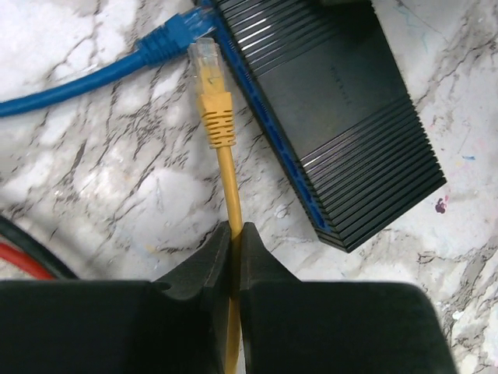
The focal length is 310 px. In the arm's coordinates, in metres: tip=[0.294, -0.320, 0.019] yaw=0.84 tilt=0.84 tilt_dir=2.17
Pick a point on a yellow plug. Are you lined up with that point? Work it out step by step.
Yellow plug: at (215, 108)
Going straight down, the gripper lands at: (235, 227)
Error right in the image ≈ -0.013 m
Error up in the image ≈ 0.052 m
Image right, in the arm's axes = (cos(yaw), sin(yaw)) = (cos(0.84), sin(0.84)) = (0.667, 0.745)
Image up, in the arm's axes = (-sin(yaw), cos(yaw)) = (-0.745, 0.667)
Move = error right × image right + error up × image up = -0.013 × (0.667, 0.745) + 0.052 × (-0.745, 0.667) = (-0.047, 0.025) m
Target = tip + move = (0.294, -0.320) + (-0.047, 0.025) = (0.247, -0.295) m
Distance to move = √((-0.047)² + 0.025²) = 0.053 m
Lined up (within 0.02 m)? 0.053 ≥ 0.02, so no
